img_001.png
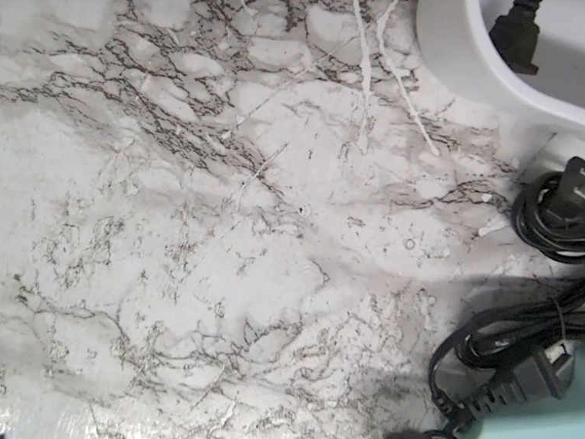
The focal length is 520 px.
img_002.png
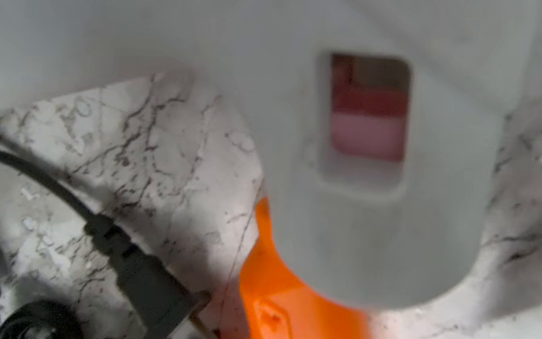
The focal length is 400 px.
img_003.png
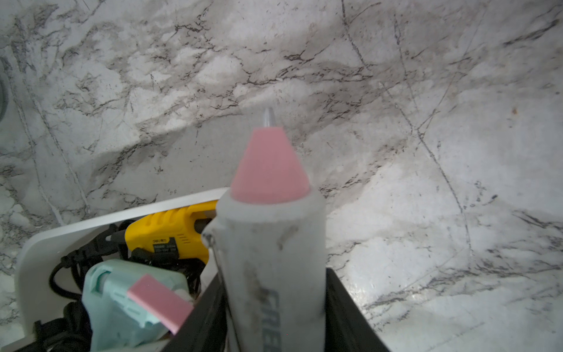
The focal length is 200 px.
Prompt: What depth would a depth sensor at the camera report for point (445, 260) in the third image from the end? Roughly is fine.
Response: 297 millimetres

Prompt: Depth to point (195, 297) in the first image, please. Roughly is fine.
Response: 260 millimetres

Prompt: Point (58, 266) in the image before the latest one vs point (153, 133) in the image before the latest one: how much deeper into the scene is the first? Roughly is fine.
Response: 46 millimetres

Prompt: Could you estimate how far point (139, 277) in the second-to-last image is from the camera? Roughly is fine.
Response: 127 millimetres

